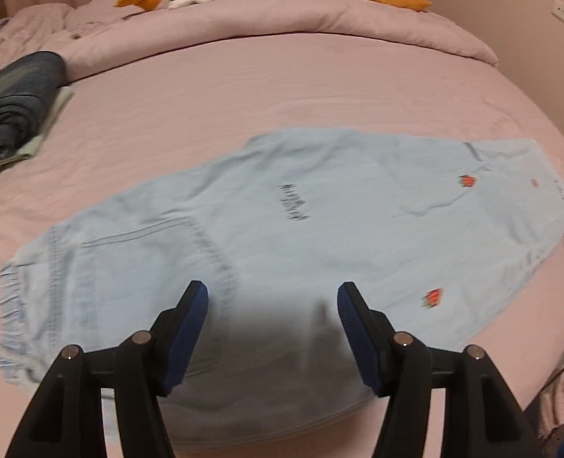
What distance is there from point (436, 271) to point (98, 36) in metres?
0.64

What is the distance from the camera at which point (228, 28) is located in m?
0.38

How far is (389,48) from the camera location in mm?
421

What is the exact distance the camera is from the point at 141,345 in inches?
2.65

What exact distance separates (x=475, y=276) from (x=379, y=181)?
11.4 cm

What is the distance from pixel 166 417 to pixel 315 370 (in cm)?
9.1

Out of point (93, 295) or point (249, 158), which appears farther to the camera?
point (249, 158)

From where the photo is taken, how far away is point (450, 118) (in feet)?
0.95

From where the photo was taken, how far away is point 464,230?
7.25 inches

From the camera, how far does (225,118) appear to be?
0.849 ft

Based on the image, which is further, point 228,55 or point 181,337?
point 228,55

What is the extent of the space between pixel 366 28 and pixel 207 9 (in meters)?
0.34

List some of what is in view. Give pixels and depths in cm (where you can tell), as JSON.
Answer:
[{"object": "pale blue pants", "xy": [317, 249], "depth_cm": 17.1}, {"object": "elastic waistband", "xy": [14, 317]}, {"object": "pink bed", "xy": [274, 83], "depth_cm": 30.2}, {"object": "rumpled duvet", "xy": [274, 23], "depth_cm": 39.1}]

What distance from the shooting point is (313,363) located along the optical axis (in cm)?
13.4

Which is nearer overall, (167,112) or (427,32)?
(167,112)

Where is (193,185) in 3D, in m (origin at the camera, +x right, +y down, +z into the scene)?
(-0.062, -0.031, 0.177)

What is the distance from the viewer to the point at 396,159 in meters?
0.22

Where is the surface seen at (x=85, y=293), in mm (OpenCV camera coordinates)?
(-129, 44, 133)
